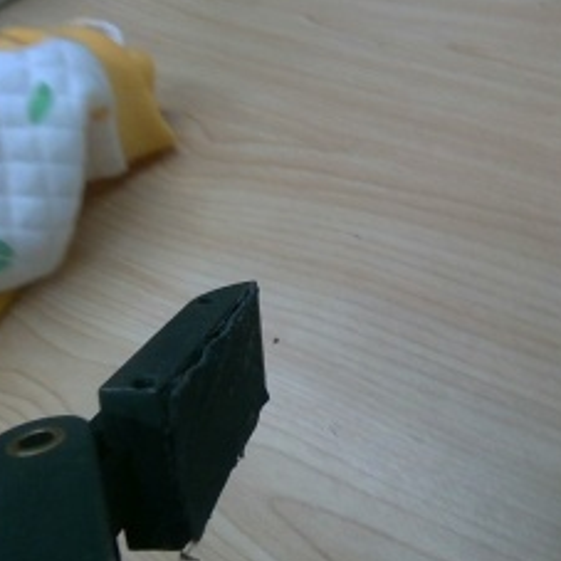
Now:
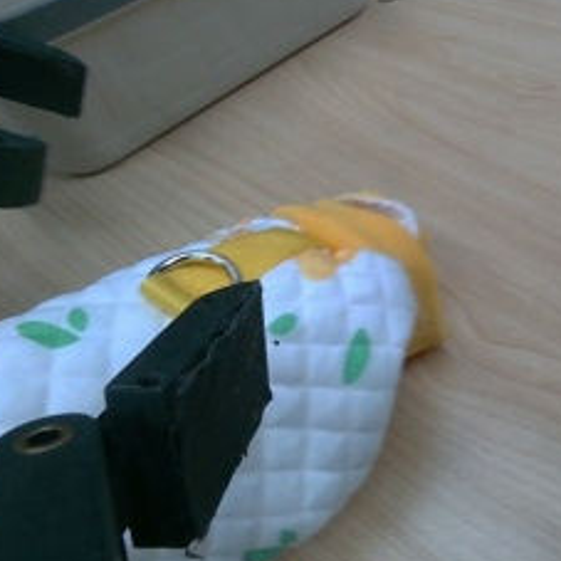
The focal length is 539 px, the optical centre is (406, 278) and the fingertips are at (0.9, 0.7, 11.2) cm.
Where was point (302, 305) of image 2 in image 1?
out of view
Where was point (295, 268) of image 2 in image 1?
out of view
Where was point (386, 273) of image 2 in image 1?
[71, 51]
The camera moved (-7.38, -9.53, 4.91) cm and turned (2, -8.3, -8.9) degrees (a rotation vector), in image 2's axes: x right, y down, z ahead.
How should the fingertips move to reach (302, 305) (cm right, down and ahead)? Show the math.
Same point in image 1: out of view, so can't triangulate
Depth by eye ~ 14.6 cm
Right of the camera = (x - centre x) * depth / focal length = (302 - 406) * 14.6 / 539 = -2.8 cm
Down from the camera = (y - centre y) * depth / focal length = (305 - 278) * 14.6 / 539 = 0.7 cm
From the fingertips = (right, down, depth) - fingertips = (-2.8, 0.7, 14.6) - (0.9, 0.7, 11.2) = (-3.7, 0.0, 3.4) cm
Is that point where the fingertips would close? no
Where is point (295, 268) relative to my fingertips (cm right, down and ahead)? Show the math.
Same point in image 1: out of view, so can't triangulate
Depth by eye ~ 15.4 cm
Right of the camera = (x - centre x) * depth / focal length = (295 - 406) * 15.4 / 539 = -3.2 cm
Down from the camera = (y - centre y) * depth / focal length = (268 - 278) * 15.4 / 539 = -0.3 cm
From the fingertips = (right, down, depth) - fingertips = (-3.2, -0.3, 15.4) - (0.9, 0.7, 11.2) = (-4.1, -1.0, 4.2) cm
Is that point where the fingertips would close? no
